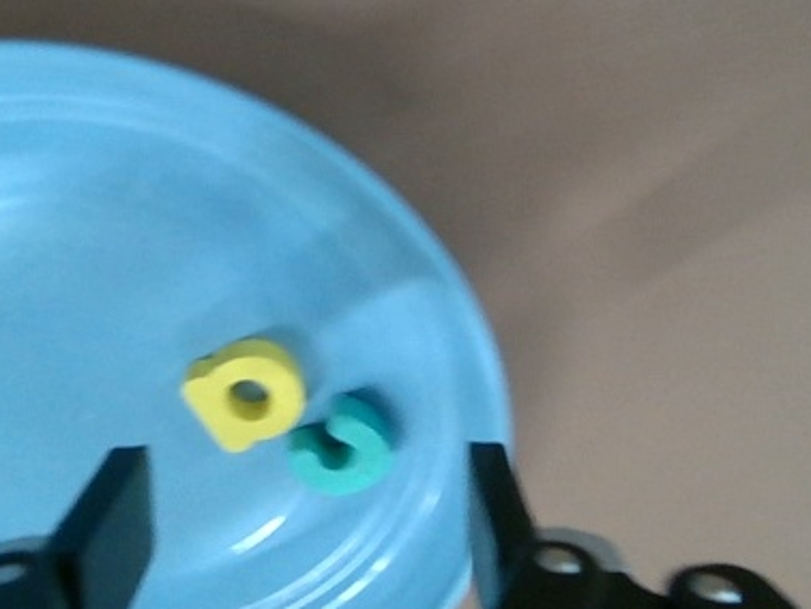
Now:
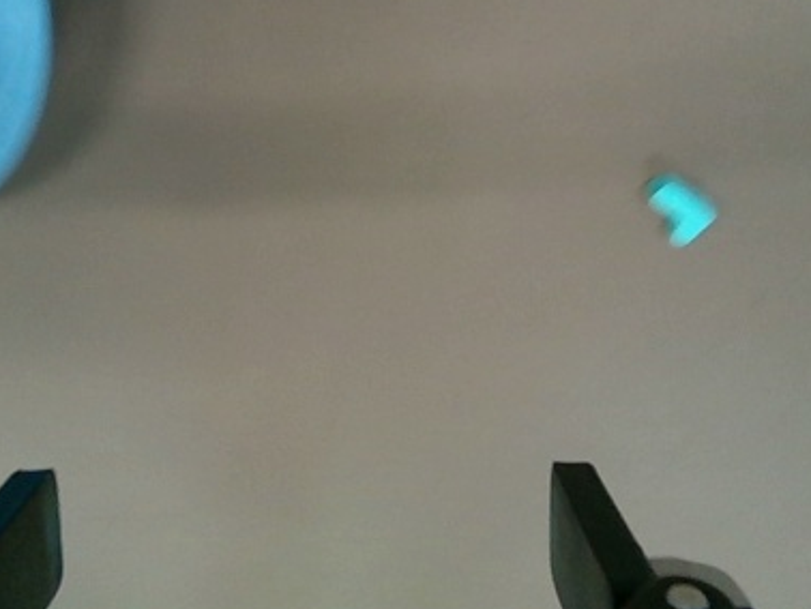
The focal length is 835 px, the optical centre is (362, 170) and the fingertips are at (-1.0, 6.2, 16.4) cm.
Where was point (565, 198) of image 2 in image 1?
out of view
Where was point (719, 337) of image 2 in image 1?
out of view
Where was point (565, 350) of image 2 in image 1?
out of view
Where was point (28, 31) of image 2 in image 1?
[424, 340]
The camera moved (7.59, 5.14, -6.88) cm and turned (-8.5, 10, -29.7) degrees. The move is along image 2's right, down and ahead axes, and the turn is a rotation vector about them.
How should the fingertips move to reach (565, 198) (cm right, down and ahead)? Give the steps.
Match in image 1: out of view, so can't triangulate
Depth by eye ≈ 29.7 cm
Right of the camera = (x - centre x) × depth / focal length = (565 - 362) × 29.7 / 835 = 7.2 cm
Down from the camera = (y - centre y) × depth / focal length = (198 - 170) × 29.7 / 835 = 1.0 cm
From the fingertips = (right, down, depth) - fingertips = (7.2, 1.0, 29.7) - (-1.0, 6.2, 16.4) = (8.2, -5.2, 13.3) cm
Would closing now pinch that exact spot? no
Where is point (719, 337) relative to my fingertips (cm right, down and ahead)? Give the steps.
Match in image 1: out of view, so can't triangulate
Depth by eye ≈ 32.8 cm
Right of the camera = (x - centre x) × depth / focal length = (719 - 362) × 32.8 / 835 = 14.0 cm
Down from the camera = (y - centre y) × depth / focal length = (337 - 170) × 32.8 / 835 = 6.6 cm
From the fingertips = (right, down, depth) - fingertips = (14.0, 6.6, 32.8) - (-1.0, 6.2, 16.4) = (15.0, 0.4, 16.4) cm
Would closing now pinch that exact spot? no
